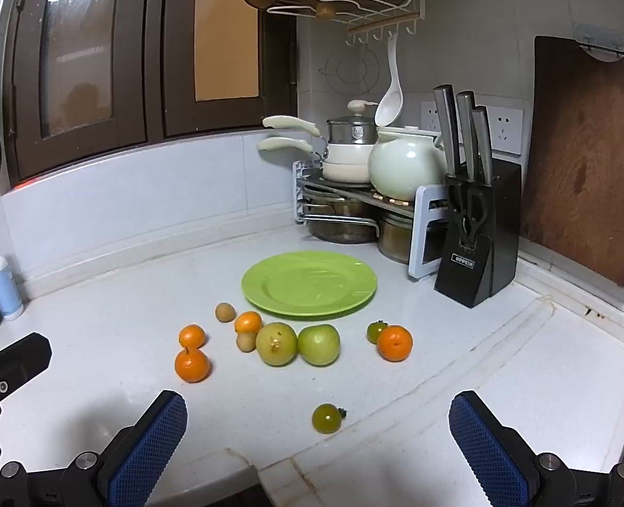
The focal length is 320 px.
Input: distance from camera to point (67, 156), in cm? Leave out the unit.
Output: 55.3
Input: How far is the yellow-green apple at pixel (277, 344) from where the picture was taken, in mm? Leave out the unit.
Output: 339
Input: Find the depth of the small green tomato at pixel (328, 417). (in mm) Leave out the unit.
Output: 263
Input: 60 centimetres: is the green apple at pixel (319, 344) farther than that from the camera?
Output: No.
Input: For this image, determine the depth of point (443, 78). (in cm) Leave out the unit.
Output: 59.1
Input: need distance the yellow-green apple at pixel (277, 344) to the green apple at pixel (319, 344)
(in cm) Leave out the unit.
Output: 4.6
